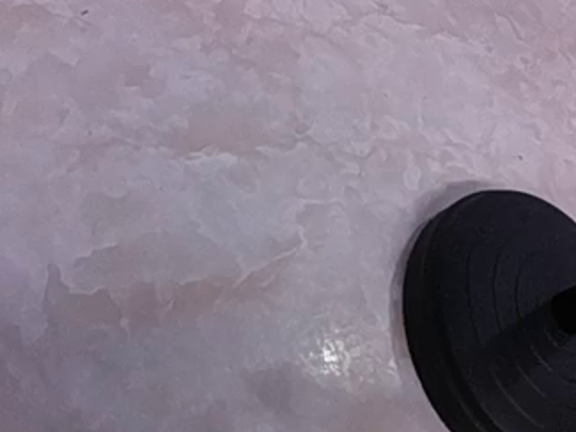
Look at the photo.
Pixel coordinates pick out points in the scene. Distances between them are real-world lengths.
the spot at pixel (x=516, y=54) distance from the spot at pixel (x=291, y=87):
152 mm
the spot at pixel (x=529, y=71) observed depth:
310 mm
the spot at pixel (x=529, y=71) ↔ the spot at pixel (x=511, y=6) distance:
53 mm
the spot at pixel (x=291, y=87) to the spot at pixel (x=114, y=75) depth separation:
30 mm
